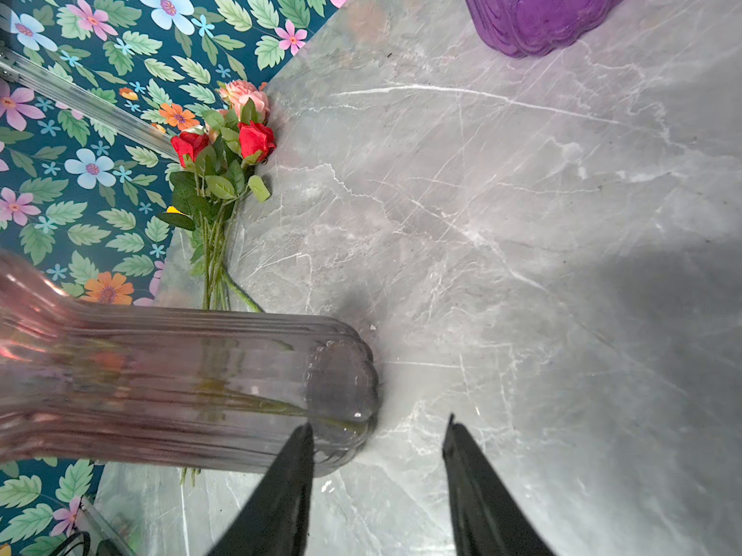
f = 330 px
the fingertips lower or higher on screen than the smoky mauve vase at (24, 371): lower
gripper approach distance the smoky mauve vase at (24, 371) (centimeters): 2.6
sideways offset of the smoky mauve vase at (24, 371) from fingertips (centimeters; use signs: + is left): +12.7
